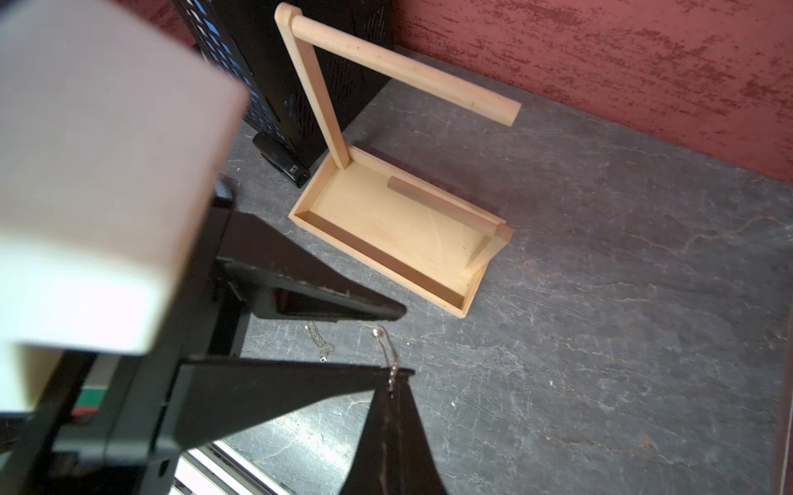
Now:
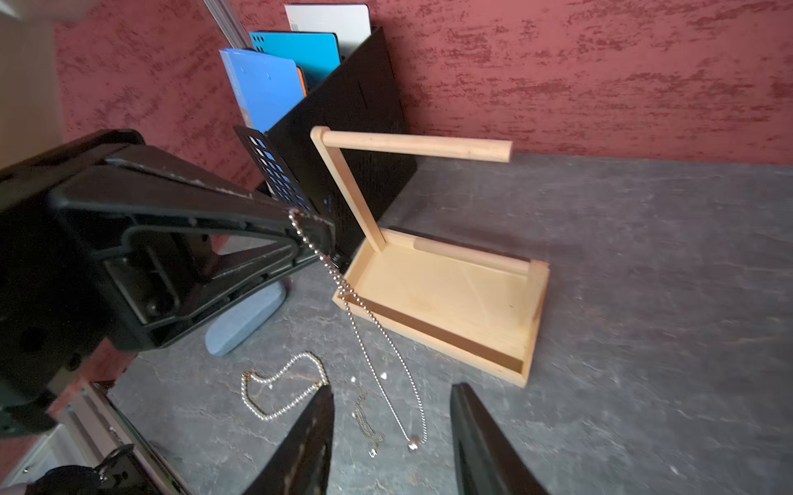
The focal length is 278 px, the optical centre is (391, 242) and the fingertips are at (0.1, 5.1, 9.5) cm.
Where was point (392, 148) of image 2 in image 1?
[382, 68]
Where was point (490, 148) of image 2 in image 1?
[496, 105]
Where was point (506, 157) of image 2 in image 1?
[507, 122]
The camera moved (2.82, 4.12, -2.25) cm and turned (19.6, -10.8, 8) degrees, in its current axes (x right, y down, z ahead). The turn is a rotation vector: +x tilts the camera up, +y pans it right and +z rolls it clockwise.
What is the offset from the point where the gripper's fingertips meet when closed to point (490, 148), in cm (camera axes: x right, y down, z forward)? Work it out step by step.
Match in image 1: (496, 105)
Lens distortion: small
Without the rotation = (496, 105) rotated by (-19.6, 10.8, -8) degrees = (532, 187)
Disparity in x = 532 − 490 = 42 px
Pixels from centre = 532 − 391 = 141 px
Depth = (focal length × move right − pixels from centre × move ahead) ÷ disparity = (278 × 2.82 − 141 × (-2.25)) ÷ 42 = (783.96 − (-317.25)) ÷ 42 = 1101.21 ÷ 42 = 26.2 cm
Right of the camera ≈ 9.3 cm
Down from the camera ≈ -8.3 cm
Offset = (right, down, depth) − fingertips = (9.3, -8.3, 26.2) − (0.1, 5.1, 9.5) = (9.2, -13.4, 16.7) cm
Is that point where the fingertips would close? no
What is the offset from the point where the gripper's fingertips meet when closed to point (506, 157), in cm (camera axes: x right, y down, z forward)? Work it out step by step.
Match in image 1: (507, 122)
Lens distortion: small
Without the rotation = (507, 122) rotated by (-19.6, 10.8, -8) degrees = (548, 200)
Disparity in y = 200 − 157 = 43 px
Pixels from centre = 200 − 242 = -42 px
Depth = (focal length × move down − pixels from centre × move ahead) ÷ disparity = (278 × 4.12 − (-42) × (-2.25)) ÷ 43 = (1145.36 − 94.5) ÷ 43 = 1050.86 ÷ 43 = 24.4 cm
Right of the camera ≈ 10.1 cm
Down from the camera ≈ -6.9 cm
Offset = (right, down, depth) − fingertips = (10.1, -6.9, 24.4) − (0.1, 5.1, 9.5) = (10.0, -12.0, 14.9) cm
Is that point where the fingertips would close? no
